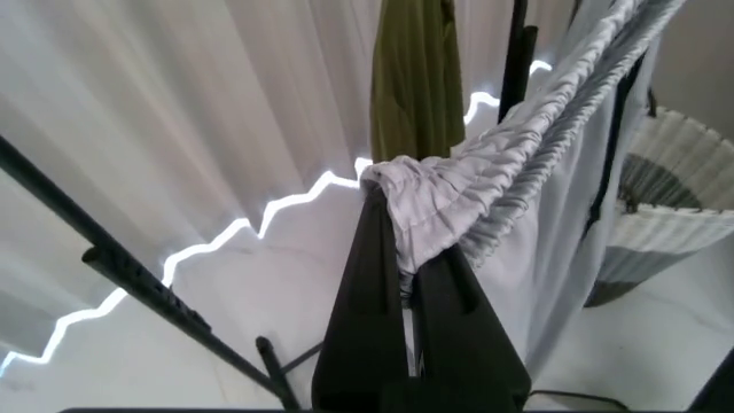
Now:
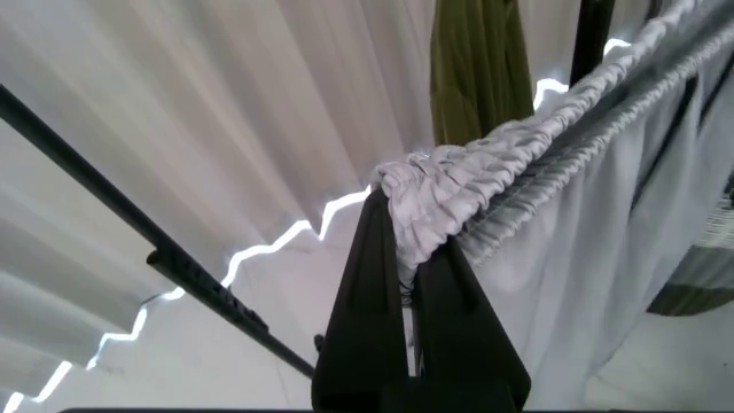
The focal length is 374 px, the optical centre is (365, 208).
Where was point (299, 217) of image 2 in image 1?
[239, 215]
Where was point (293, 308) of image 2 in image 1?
[233, 309]
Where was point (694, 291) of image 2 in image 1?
[600, 285]
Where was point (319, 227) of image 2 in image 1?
[259, 226]
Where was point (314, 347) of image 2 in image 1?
[256, 348]
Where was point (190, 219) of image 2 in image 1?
[121, 218]
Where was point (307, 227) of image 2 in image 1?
[247, 226]
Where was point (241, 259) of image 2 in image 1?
[177, 260]
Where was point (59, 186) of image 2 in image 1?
out of view
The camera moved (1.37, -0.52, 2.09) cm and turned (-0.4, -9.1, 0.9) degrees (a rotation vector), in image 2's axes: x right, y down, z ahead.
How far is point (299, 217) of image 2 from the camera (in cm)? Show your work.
Same point in image 1: (239, 215)
Lens distortion: small
Corrected for the turn = (239, 215) rotated by (0.4, 9.1, -0.9) degrees = (302, 214)
Shift in x = 302 − 299 = 3 px, too small to triangulate
Depth ≈ 137.6 cm
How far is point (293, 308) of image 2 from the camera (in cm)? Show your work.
Same point in image 1: (233, 309)
Lens distortion: small
Corrected for the turn = (233, 309) rotated by (0.4, 9.1, -0.9) degrees = (298, 304)
Shift in x = 298 − 293 = 5 px, too small to triangulate
Depth ≈ 121.1 cm
